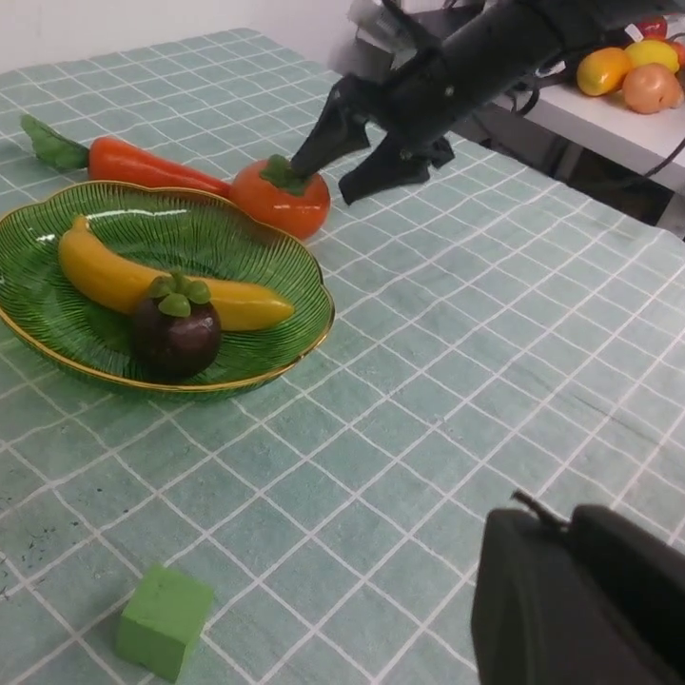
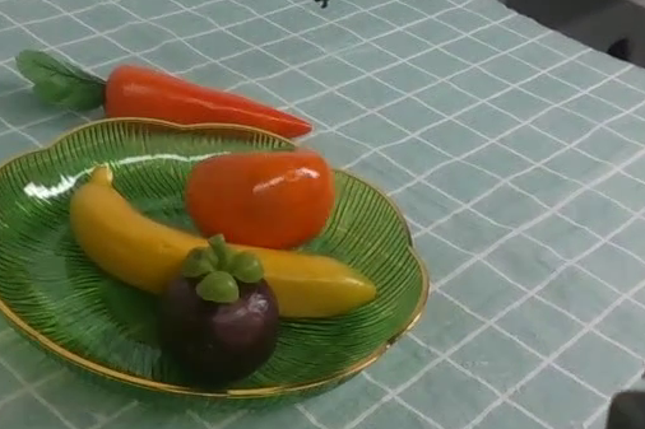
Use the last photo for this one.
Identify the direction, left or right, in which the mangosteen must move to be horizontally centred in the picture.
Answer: right
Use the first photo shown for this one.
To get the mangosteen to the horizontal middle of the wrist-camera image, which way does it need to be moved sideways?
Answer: right
